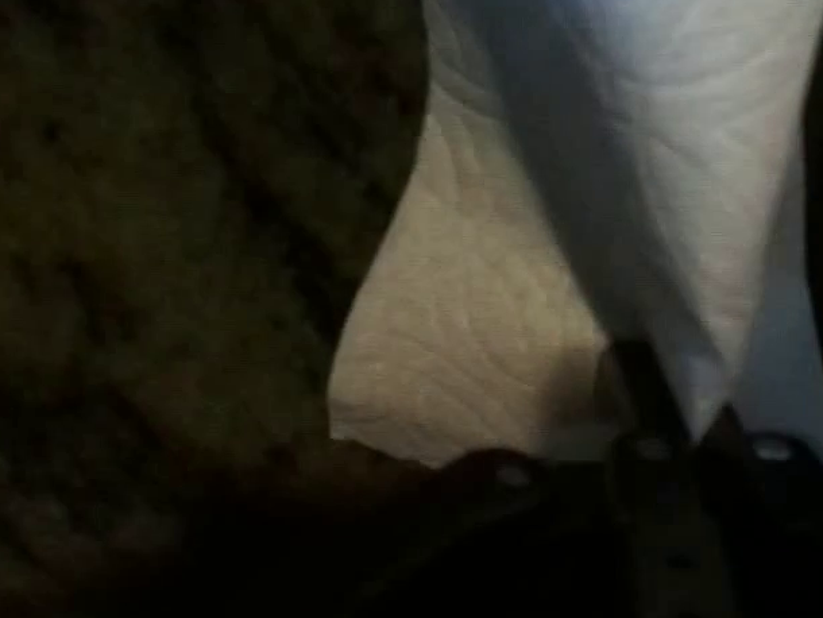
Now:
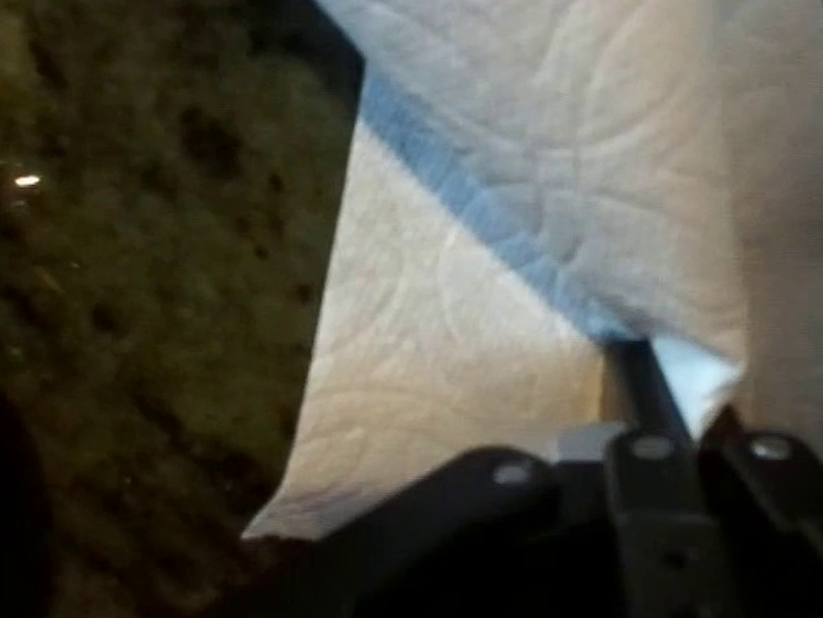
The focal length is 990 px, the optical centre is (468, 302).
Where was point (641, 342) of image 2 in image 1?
moved
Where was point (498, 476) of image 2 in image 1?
on the gripper
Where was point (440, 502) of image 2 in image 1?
on the gripper
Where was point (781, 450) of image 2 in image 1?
on the gripper
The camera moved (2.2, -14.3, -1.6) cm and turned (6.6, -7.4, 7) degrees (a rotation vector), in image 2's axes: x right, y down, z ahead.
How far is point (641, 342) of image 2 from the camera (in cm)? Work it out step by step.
Match in image 1: it moved, so can't triangulate
Depth ≈ 16.8 cm
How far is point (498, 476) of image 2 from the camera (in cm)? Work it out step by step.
Match in image 1: it moves with the camera, so can't triangulate
Depth ≈ 11.9 cm
